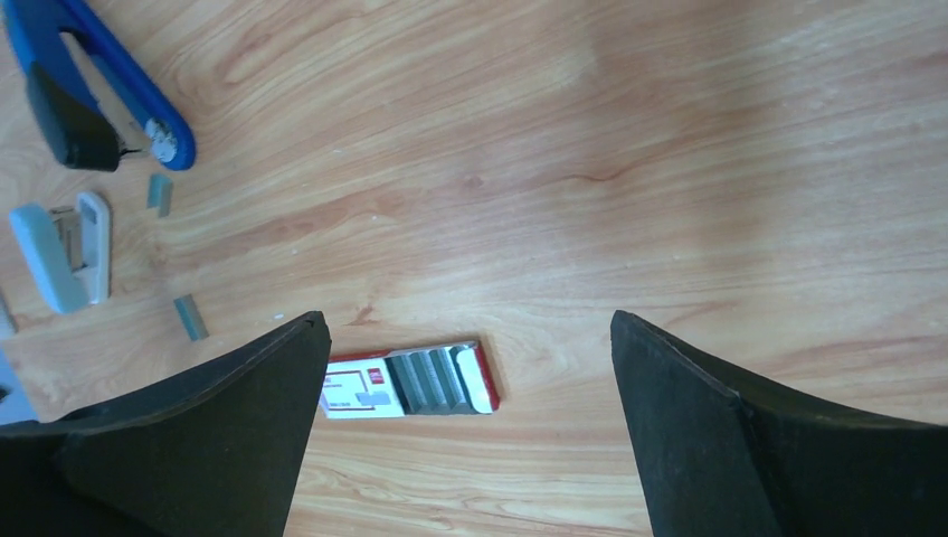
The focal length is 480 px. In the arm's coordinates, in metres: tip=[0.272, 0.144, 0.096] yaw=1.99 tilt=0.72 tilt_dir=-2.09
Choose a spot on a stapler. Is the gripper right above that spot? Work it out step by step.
Stapler: pixel (87, 142)
Where the gripper would land: (543, 253)
Gap right in the image: about -0.240 m
Gap up in the image: about 0.049 m
Image right, in the arm's axes = (cos(yaw), sin(yaw)) = (cos(1.99), sin(1.99)) = (-0.407, 0.913)
Image up, in the arm's axes = (-sin(yaw), cos(yaw)) = (-0.913, -0.407)
Move = gap right * image right + gap up * image up = -0.240 * (-0.407, 0.913) + 0.049 * (-0.913, -0.407) = (0.053, -0.239) m
Target = tip + move = (0.272, 0.144) + (0.053, -0.239) = (0.325, -0.095) m
Distance to move = sqrt(0.053^2 + (-0.239)^2) = 0.245 m
Lined up (within 0.02 m)? 0.245 >= 0.02, so no
